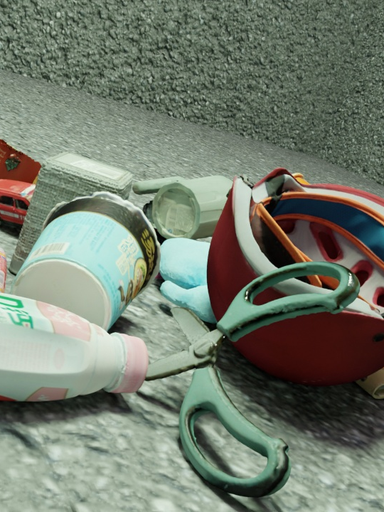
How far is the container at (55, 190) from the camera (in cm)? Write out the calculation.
Opposite edges: (11, 257), (132, 174)
True size parallel to the image plane ~ 14.3 cm
Apparent size = sqrt((132 - 11)**2 + (257 - 174)**2) = 147 px
Focal length ~ 650 px
Distance from the camera = focal length * true size / apparent size = 650 * 14.3 / 147 = 63.2 cm
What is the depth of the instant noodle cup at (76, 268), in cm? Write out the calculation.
Opposite edges: (129, 201), (69, 311)
True size parallel to the image plane ~ 10.2 cm
Apparent size = sqrt((129 - 69)**2 + (311 - 201)**2) = 125 px
Distance from the camera = focal length * true size / apparent size = 650 * 10.2 / 125 = 53.0 cm
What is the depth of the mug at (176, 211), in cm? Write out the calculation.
Opposite edges: (132, 190), (231, 187)
True size parallel to the image plane ~ 13.3 cm
Apparent size = sqrt((231 - 132)**2 + (190 - 187)**2) = 99 px
Distance from the camera = focal length * true size / apparent size = 650 * 13.3 / 99 = 87.3 cm
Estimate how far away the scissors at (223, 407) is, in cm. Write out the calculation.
Opposite edges: (319, 262), (230, 493)
True size parallel to the image plane ~ 16.6 cm
Apparent size = sqrt((319 - 230)**2 + (493 - 262)**2) = 248 px
Distance from the camera = focal length * true size / apparent size = 650 * 16.6 / 248 = 43.5 cm
